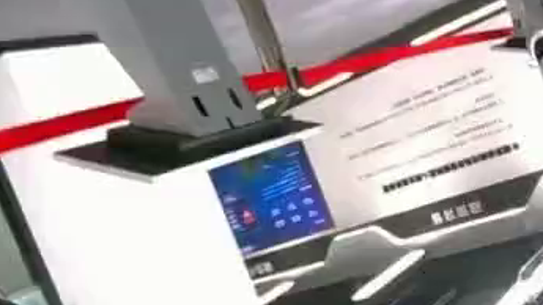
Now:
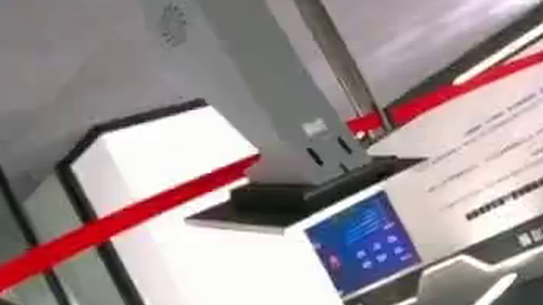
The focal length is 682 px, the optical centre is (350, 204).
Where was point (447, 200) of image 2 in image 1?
[367, 170]
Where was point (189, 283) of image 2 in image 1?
[82, 221]
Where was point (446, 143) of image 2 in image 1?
[372, 113]
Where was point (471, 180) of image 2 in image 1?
[393, 153]
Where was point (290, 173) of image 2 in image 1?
[171, 121]
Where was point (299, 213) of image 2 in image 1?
[171, 163]
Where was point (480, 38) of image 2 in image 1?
[418, 13]
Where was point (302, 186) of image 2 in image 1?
[182, 136]
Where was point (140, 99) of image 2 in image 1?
[51, 22]
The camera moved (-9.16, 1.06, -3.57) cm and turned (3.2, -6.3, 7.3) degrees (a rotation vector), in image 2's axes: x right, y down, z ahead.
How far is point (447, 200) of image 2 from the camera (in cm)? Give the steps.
In image 1: (367, 170)
Lens distortion: small
Corrected for the turn = (367, 170) rotated by (-3.2, 6.3, -7.3) degrees = (440, 201)
Parallax in x = 440 - 447 = -7 px, too small to triangulate
Depth: about 799.9 cm
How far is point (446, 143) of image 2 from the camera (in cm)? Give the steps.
In image 1: (372, 113)
Lens distortion: small
Corrected for the turn = (372, 113) rotated by (-3.2, 6.3, -7.3) degrees = (438, 144)
Parallax in x = 438 - 446 = -8 px, too small to triangulate
Depth: about 782.8 cm
